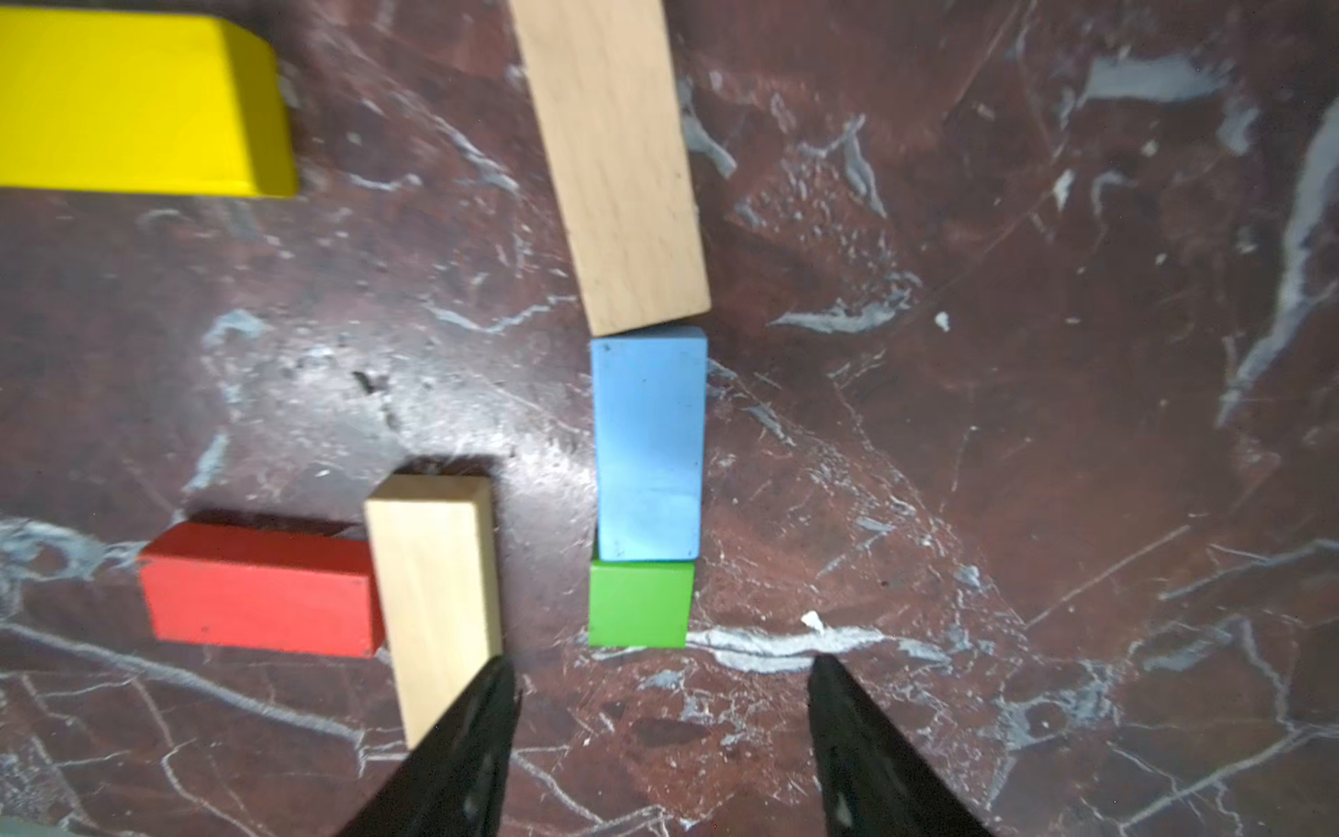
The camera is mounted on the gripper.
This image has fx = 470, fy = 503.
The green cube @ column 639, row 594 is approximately 0.030 m in width.
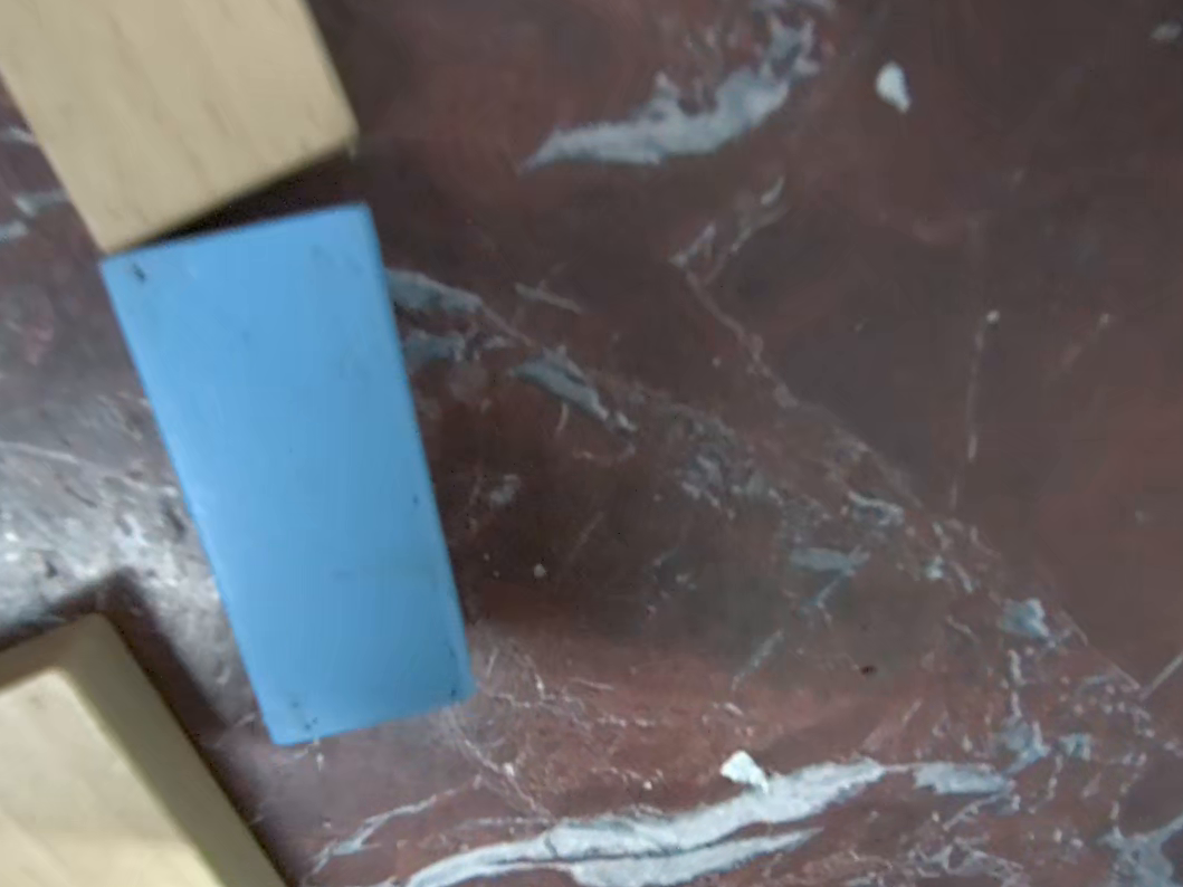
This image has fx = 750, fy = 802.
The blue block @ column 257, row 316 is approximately 0.028 m in width.
